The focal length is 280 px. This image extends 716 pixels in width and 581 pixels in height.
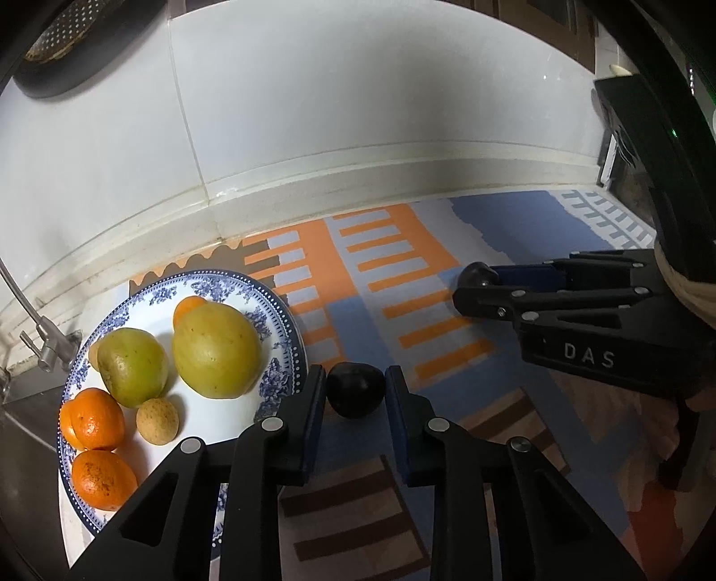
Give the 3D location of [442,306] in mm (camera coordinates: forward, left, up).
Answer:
(177, -59, -2)

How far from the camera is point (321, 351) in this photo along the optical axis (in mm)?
159

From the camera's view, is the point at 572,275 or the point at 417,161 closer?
the point at 572,275

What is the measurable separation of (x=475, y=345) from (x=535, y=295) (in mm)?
61

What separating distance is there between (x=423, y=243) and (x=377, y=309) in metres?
0.086

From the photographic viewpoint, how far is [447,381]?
0.458 ft

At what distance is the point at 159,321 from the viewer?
0.177 metres

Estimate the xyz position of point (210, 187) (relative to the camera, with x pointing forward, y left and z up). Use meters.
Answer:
(0.227, 0.143, 0.114)

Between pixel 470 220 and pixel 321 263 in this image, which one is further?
pixel 470 220

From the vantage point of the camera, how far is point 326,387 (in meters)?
0.117

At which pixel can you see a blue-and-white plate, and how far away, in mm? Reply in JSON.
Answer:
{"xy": [278, 304], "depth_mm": 169}

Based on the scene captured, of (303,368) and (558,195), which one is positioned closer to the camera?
(303,368)

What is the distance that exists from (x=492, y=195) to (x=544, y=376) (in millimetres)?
241

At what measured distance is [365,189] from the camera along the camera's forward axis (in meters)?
0.272

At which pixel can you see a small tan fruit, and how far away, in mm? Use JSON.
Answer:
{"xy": [158, 421], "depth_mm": 107}

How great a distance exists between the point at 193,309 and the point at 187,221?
0.158 meters

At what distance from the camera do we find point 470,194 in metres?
0.289

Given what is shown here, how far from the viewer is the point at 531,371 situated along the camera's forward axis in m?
0.137

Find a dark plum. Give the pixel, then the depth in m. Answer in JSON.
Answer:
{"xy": [356, 390], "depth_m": 0.114}

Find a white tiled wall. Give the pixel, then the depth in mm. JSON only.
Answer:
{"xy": [358, 111], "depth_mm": 224}

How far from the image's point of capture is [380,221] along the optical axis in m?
0.249
